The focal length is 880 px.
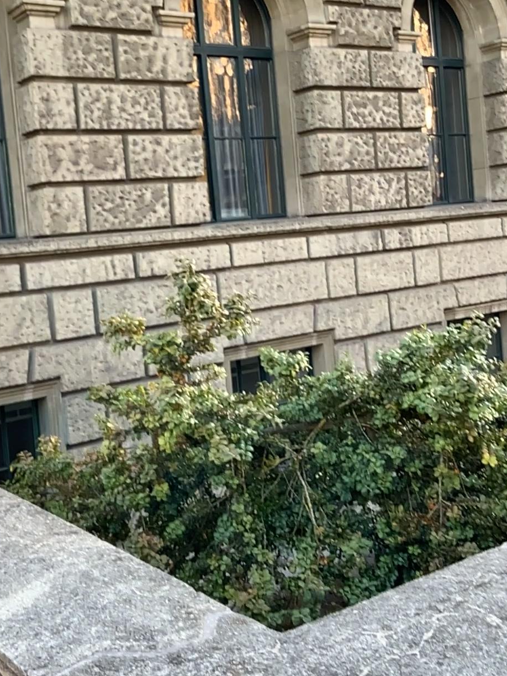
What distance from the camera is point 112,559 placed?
1.71 meters

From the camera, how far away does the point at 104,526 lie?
310 cm

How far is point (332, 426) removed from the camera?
3.41 meters

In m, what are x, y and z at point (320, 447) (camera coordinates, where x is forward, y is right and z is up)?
(3.15, 0.23, -0.38)

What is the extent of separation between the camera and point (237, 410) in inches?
110

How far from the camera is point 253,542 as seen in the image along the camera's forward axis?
2970 millimetres

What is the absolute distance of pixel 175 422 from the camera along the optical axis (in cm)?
267

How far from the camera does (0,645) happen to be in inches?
56.2

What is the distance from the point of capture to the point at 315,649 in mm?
1298

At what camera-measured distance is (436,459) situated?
9.70 feet

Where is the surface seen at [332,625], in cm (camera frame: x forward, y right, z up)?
(140, 12, -44)

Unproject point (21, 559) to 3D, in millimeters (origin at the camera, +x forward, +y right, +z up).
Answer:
(1727, -449, -426)
